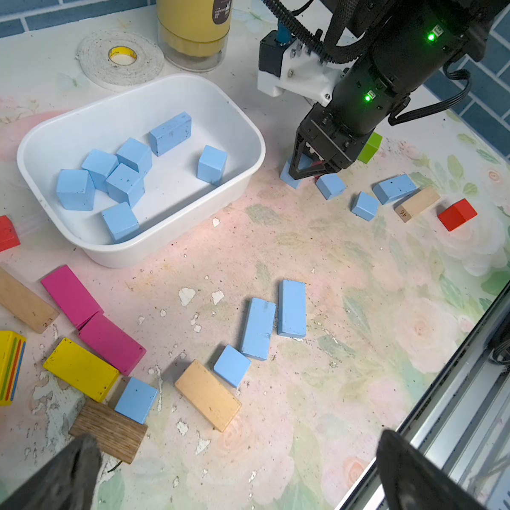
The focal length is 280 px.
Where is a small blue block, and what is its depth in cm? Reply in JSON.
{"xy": [133, 406], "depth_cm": 25.7}
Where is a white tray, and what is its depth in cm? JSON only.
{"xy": [181, 89], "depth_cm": 35.2}
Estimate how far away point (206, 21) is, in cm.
39.1
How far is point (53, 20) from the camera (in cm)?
45.4
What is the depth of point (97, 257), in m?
0.287
